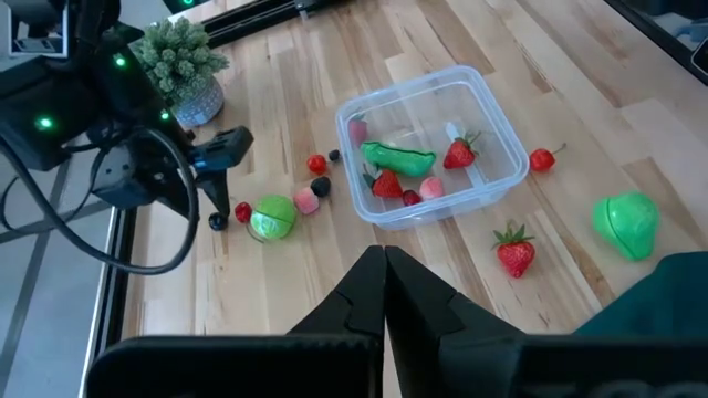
The side of the image the green ball at column 273, row 213 must move toward to reach the strawberry at column 514, row 249 is the right.
Carrying the green pod at column 409, row 161 to the green ball at column 273, row 213 means a horizontal move to the left in the frame.
In image terms, the vertical direction the strawberry at column 514, row 249 must move to reach the green pod at column 409, row 161 is up.
